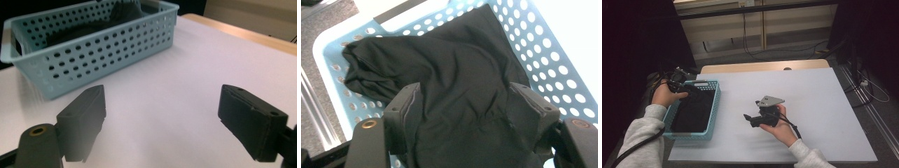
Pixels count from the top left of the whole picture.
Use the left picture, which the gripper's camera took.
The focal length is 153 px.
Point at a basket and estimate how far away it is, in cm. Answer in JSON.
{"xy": [105, 52], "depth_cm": 25.1}
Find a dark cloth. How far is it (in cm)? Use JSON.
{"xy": [126, 10], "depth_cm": 40.0}
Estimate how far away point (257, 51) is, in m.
0.307
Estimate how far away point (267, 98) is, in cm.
22.0
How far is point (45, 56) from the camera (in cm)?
20.3
